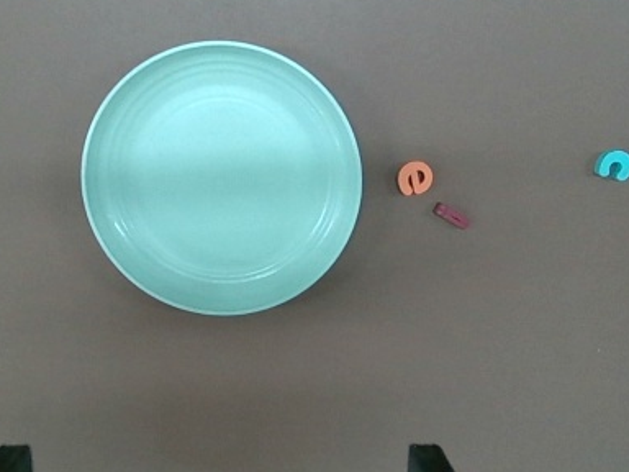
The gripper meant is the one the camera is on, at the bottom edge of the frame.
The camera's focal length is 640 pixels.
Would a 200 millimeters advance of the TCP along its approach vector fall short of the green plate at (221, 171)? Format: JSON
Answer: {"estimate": true}
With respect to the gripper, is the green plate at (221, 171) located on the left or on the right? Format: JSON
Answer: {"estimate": "left"}
